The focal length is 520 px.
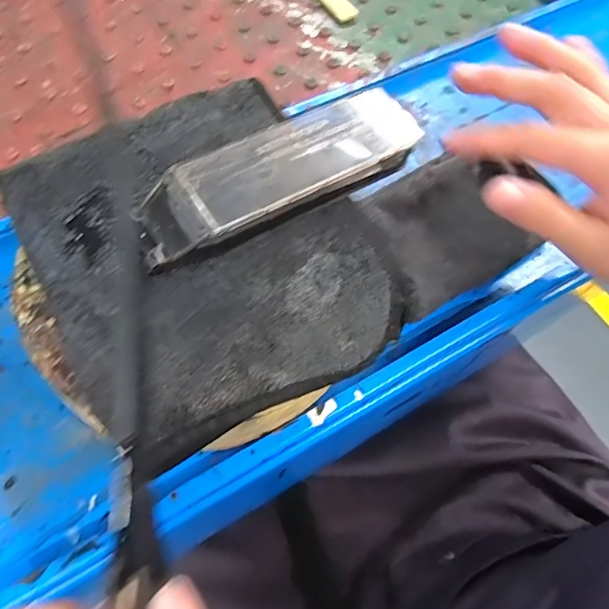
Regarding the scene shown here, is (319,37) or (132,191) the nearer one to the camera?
(132,191)

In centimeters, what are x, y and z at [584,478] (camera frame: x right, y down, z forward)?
(24.0, 14.9, 47.3)

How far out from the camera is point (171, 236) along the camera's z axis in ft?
0.758

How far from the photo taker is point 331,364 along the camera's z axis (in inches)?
9.03

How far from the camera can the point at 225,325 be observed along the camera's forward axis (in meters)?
0.218

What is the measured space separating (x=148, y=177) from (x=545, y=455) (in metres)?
0.422

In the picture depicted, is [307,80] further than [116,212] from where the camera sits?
Yes

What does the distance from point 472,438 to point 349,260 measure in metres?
0.312

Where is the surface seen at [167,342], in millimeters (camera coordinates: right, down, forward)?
(-59, 16, 218)

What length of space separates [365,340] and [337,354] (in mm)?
15

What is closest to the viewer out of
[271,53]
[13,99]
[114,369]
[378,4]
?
[114,369]

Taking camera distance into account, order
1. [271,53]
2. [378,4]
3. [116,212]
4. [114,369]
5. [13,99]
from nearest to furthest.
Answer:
[114,369] → [116,212] → [13,99] → [271,53] → [378,4]

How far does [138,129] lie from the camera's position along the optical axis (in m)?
0.268

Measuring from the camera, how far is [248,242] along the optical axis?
0.241 m

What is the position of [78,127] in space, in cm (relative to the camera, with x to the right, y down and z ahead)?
(-16.9, -13.2, 37.1)

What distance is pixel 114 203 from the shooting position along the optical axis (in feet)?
0.810

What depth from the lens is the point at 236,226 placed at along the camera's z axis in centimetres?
22.9

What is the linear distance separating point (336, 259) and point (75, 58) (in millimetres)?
314

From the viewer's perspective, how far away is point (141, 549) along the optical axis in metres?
0.104

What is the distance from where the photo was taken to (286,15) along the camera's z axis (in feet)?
1.498

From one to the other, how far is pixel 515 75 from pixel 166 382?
20.9cm

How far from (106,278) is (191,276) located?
0.039 m

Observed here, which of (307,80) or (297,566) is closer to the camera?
(307,80)
